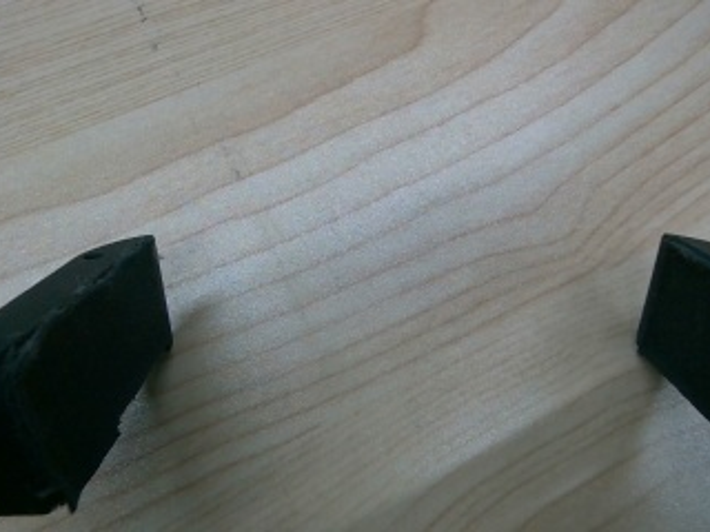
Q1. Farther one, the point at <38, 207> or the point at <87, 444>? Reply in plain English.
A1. From the camera's viewpoint, the farther of the point at <38, 207> and the point at <87, 444> is the point at <38, 207>.

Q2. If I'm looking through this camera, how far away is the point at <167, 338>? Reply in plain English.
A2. In camera coordinates, the point at <167, 338> has a depth of 3.7 in.

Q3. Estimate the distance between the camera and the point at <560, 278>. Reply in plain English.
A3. The distance from the camera to the point at <560, 278> comes out to 4.0 in.

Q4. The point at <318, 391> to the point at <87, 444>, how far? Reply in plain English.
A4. Measured point to point, the point at <318, 391> and the point at <87, 444> are 1.6 in apart.

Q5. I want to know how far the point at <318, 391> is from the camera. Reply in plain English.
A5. The camera is separated from the point at <318, 391> by 3.7 in.

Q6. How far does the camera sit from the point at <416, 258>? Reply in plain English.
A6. The estimated depth of the point at <416, 258> from the camera is 4.1 in.

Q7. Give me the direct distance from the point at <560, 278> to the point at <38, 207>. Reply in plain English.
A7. The Euclidean distance from the point at <560, 278> to the point at <38, 207> measures 4.5 in.

